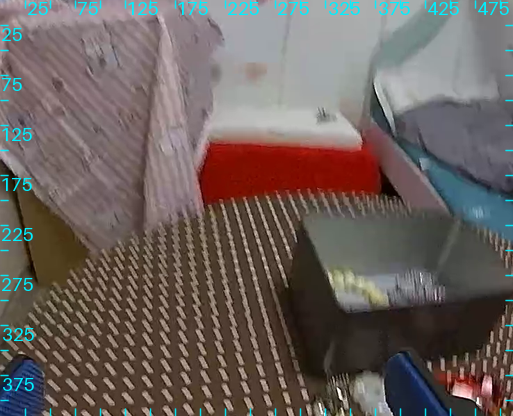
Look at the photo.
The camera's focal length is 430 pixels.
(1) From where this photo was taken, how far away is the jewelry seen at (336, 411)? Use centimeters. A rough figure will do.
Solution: about 24 cm
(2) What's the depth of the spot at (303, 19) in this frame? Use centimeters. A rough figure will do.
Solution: about 159 cm
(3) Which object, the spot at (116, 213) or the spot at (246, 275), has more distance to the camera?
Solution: the spot at (116, 213)
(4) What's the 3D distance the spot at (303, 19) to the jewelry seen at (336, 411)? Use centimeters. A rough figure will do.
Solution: about 162 cm
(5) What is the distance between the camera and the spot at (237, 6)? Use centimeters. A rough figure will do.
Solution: about 154 cm
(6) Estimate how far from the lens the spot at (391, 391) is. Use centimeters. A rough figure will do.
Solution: about 10 cm
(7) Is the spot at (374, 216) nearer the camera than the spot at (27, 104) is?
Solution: yes
